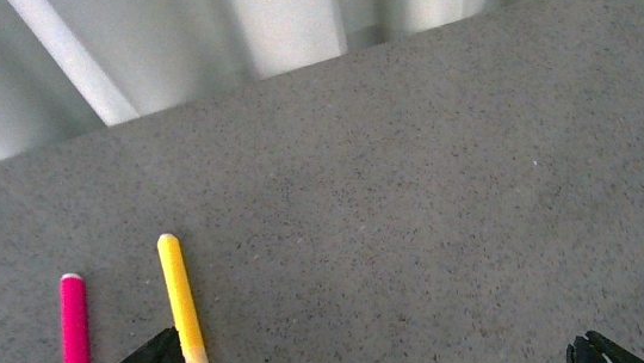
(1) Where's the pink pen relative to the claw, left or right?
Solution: left
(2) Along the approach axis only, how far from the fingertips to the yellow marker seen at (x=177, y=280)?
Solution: 21.0 centimetres
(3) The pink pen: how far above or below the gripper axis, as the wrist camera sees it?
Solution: 17.5 centimetres down
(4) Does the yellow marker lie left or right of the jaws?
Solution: left
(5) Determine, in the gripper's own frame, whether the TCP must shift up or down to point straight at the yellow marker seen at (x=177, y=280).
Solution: down
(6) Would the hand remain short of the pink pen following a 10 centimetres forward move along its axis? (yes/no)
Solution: yes
